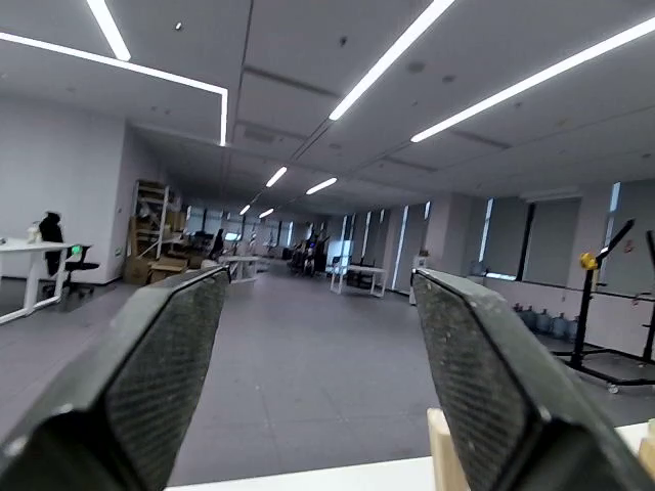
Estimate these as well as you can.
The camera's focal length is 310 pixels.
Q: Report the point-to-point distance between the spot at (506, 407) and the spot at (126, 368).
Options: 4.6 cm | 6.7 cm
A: 6.7 cm
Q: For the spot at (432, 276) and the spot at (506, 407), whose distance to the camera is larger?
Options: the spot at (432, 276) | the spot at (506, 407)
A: the spot at (432, 276)
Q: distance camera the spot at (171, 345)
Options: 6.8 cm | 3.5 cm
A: 6.8 cm
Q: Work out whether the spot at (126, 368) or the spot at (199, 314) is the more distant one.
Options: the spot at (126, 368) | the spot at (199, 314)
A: the spot at (199, 314)
